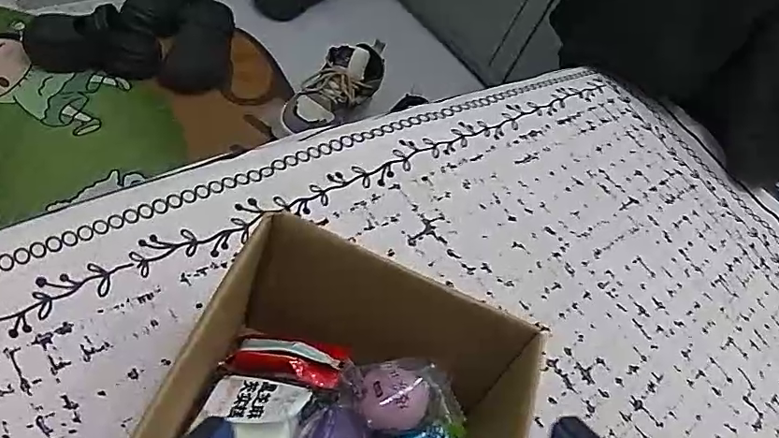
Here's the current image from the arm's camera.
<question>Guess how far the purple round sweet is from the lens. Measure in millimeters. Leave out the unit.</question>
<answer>329</answer>
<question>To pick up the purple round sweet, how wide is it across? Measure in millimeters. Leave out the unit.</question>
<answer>33</answer>
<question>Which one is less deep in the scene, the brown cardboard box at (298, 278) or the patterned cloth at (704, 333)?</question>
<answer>brown cardboard box</answer>
